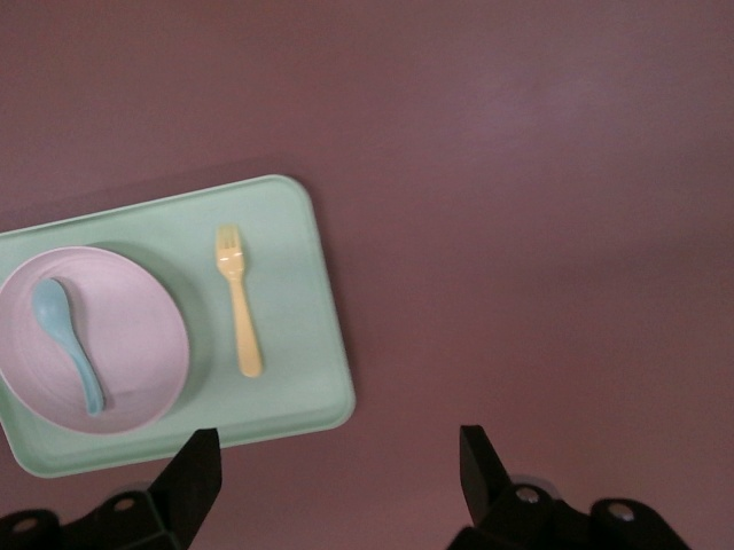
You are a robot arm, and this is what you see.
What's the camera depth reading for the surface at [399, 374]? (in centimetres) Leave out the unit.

46

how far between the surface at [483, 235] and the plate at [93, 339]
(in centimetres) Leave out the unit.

41

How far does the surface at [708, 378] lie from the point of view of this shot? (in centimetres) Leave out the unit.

45

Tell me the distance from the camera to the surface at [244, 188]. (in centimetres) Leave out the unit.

42

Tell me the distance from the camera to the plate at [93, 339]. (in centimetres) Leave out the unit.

45

